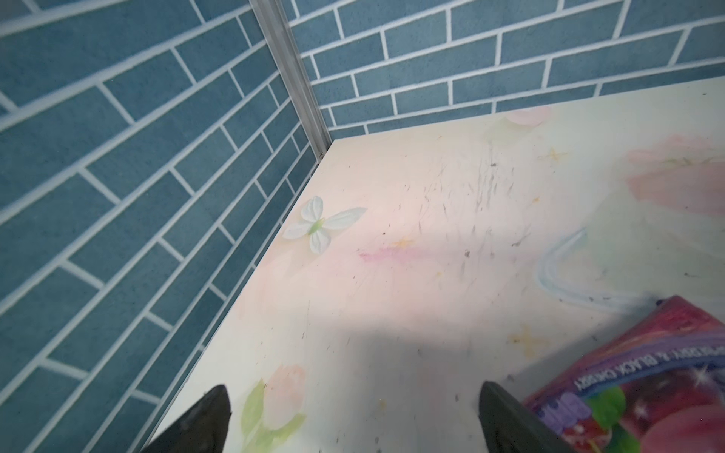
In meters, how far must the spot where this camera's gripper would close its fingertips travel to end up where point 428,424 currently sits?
0.11

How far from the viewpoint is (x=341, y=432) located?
18.2 cm

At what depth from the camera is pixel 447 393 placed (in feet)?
0.58

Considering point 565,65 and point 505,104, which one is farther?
point 505,104

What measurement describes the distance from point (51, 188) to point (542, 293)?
0.40 metres

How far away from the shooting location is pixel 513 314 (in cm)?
19.6

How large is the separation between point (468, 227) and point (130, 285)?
0.35 m

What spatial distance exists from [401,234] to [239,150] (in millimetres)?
261

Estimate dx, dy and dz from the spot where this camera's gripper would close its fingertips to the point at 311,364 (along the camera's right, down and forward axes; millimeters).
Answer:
(-35, 44, 128)

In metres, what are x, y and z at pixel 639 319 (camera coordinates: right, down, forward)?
(0.193, 0.044, 0.170)

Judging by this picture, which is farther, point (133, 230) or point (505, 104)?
point (505, 104)

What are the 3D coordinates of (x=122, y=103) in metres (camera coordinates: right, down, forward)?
(-0.219, -0.130, 0.243)

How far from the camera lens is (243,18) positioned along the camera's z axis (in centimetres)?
36.6

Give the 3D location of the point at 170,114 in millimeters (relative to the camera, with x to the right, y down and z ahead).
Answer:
(-202, -139, 281)

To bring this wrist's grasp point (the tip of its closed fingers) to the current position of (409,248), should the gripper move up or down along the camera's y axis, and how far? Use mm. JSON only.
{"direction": "up", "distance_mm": 50}

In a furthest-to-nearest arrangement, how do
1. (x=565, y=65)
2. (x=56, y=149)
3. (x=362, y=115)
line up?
(x=362, y=115), (x=565, y=65), (x=56, y=149)

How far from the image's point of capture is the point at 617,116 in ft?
0.98

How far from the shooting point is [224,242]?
35.1 centimetres

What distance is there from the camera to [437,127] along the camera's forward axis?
40.7cm

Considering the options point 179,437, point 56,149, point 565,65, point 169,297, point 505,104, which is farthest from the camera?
point 505,104

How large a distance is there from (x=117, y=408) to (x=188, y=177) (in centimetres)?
23.4

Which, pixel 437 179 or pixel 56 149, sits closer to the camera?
pixel 56 149

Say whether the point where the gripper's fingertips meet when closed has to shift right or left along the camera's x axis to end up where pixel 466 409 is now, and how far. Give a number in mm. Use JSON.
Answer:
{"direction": "right", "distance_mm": 76}

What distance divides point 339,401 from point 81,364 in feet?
0.76

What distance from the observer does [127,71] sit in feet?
0.81

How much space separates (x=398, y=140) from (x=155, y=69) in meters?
0.32

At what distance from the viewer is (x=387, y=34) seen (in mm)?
379
